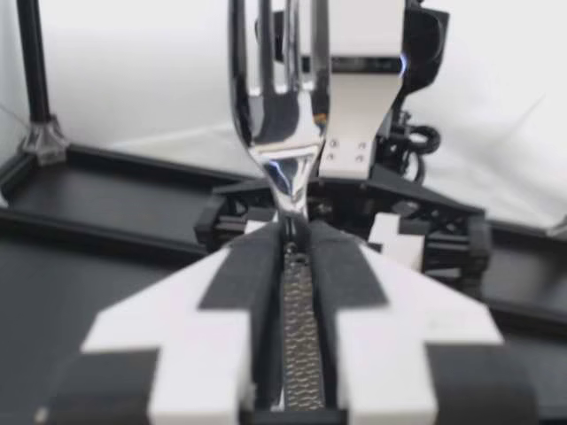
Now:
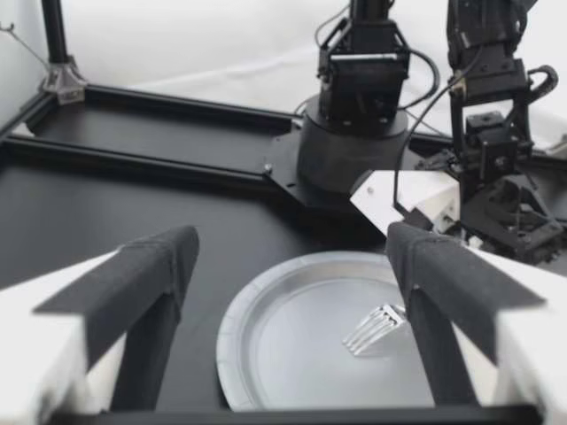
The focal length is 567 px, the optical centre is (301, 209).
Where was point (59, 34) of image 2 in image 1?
[41, 93]
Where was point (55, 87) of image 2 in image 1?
[35, 147]
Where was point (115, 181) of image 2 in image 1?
[91, 260]
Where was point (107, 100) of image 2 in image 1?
[89, 161]
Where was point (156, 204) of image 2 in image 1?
[132, 289]
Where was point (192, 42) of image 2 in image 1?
[181, 99]
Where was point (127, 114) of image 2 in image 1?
[109, 178]
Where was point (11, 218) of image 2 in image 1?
out of view
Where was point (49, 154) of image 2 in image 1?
[22, 226]
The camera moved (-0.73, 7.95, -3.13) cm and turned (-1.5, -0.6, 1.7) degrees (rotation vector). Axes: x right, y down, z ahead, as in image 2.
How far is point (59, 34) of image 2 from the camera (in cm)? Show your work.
Match in image 1: (41, 93)
Lens distortion: small
With the camera's turn undone = (41, 93) rotated by (1.5, 0.6, -1.7) degrees = (43, 86)
Shift in y = 86 - 34 = 52 px
Pixels from centre = 86 - 209 = -123 px
Depth = (focal length * move down - pixels from centre * move ahead) / shift = (567 * 7.95 - (-123) * (-3.13)) / 52 = (4507.65 - 384.99) / 52 = 4122.66 / 52 = 79.3 cm
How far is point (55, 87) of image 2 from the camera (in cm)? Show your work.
Match in image 1: (35, 147)
Lens distortion: small
With the camera's turn undone = (35, 147) rotated by (1.5, 0.6, -1.7) degrees = (39, 140)
Shift in y = 140 - 87 = 53 px
Pixels from centre = 140 - 209 = -69 px
Depth = (focal length * move down - pixels from centre * move ahead) / shift = (567 * 7.95 - (-69) * (-3.13)) / 53 = (4507.65 - 215.97) / 53 = 4291.68 / 53 = 81.0 cm
